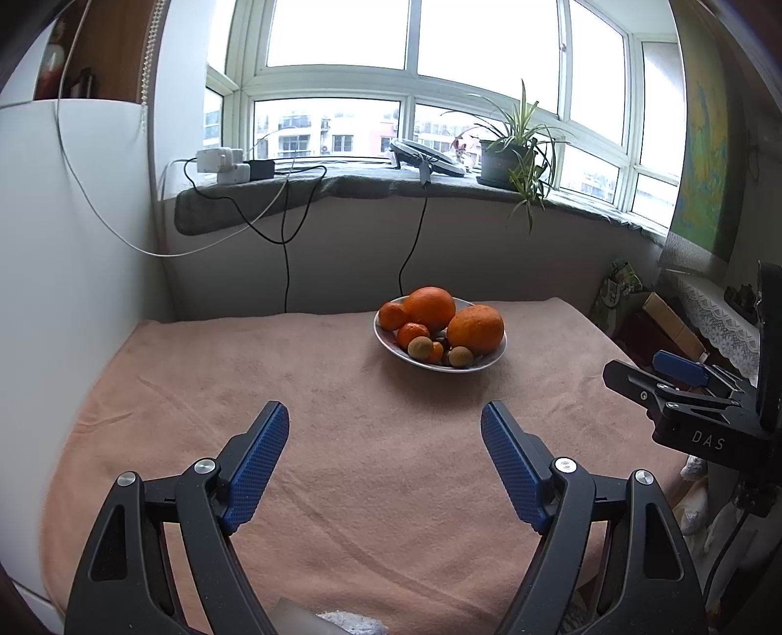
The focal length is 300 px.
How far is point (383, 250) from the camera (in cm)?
57.0
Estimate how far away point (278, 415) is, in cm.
10.5
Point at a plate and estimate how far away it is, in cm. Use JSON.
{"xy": [386, 338], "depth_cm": 37.1}
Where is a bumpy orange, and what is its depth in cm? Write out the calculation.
Position in the image: (476, 329)
Edge pixels: (451, 319), (502, 338)
Apparent size = √((502 - 451)² + (338 - 319)²) = 54 px
Actual size ≈ 6.6 cm
Depth = focal length × actual size / apparent size = 300 × 6.6 / 54 = 36.7 cm
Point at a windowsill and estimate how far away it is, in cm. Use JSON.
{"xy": [348, 179], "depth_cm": 49.2}
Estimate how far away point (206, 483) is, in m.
0.063
